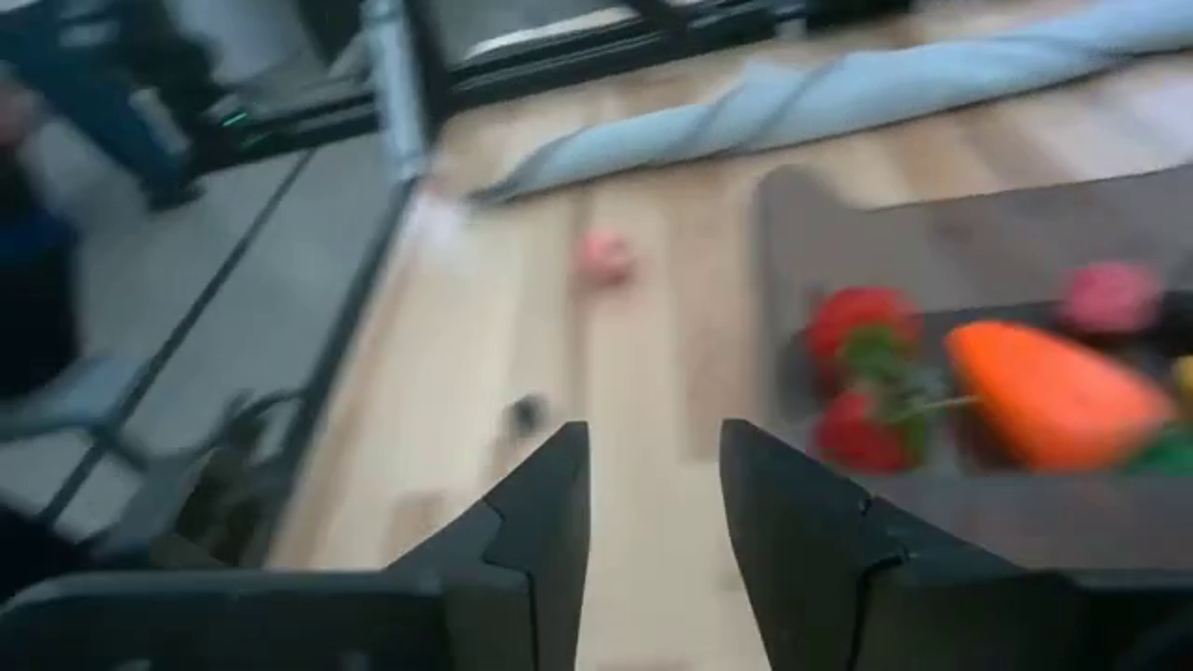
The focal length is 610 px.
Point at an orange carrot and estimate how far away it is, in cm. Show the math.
Location: (1074, 409)
Edges: (1019, 459), (1076, 346)
Apparent size = √((1076 − 1019)² + (459 − 346)²) = 127 px
True size ≈ 4.1 cm
Depth = focal length × true size ÷ apparent size = 610 × 4.1 ÷ 127 = 19.7 cm
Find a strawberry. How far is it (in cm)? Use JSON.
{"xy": [863, 327], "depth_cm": 22.5}
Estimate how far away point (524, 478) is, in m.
0.08
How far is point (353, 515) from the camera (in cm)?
26.6
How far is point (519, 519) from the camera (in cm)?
6.9
